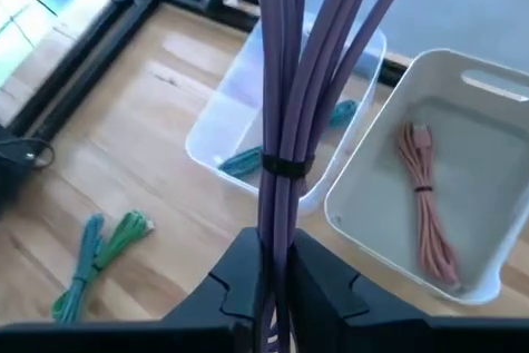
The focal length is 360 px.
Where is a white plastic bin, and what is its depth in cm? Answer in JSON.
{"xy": [505, 117], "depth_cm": 33.8}
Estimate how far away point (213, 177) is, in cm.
43.5
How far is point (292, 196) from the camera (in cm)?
9.1
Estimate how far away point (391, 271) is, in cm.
34.4
